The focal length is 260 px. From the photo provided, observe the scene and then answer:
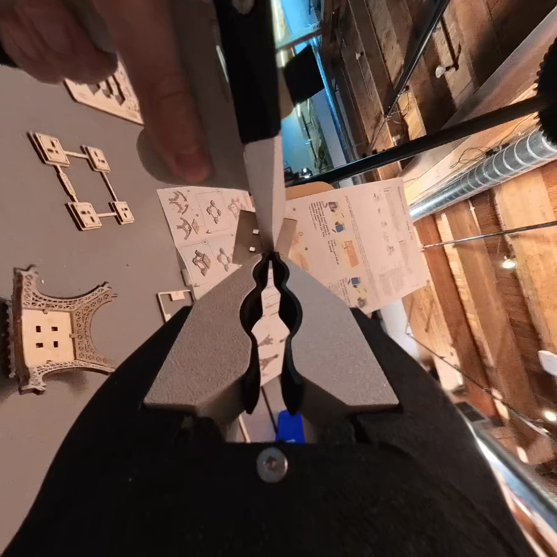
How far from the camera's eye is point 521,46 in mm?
1519

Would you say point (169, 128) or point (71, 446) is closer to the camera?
point (71, 446)

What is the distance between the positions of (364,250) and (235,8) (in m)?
0.589

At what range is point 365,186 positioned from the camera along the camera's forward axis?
0.641 metres

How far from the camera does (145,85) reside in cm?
8.6

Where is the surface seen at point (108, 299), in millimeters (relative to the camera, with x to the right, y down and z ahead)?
(-139, 17, 211)

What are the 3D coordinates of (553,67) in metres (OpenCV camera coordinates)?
(0.924, -0.712, 0.924)

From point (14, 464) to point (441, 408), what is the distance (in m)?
0.213

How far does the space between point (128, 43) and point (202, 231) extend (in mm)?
367

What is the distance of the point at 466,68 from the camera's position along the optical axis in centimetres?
340.5

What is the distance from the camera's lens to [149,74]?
0.084 metres

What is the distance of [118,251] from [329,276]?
41.2 cm

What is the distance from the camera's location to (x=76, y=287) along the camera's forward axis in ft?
0.703

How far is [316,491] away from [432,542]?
0.018m

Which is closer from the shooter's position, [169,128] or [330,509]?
[330,509]

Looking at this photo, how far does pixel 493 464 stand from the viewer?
13.377 ft

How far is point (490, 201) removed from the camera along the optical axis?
372.7cm

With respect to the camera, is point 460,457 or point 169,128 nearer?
point 460,457

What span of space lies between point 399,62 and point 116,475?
637.3cm

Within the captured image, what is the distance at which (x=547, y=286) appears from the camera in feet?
9.570

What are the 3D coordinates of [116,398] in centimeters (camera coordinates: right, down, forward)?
(-4.0, 2.9, 6.3)
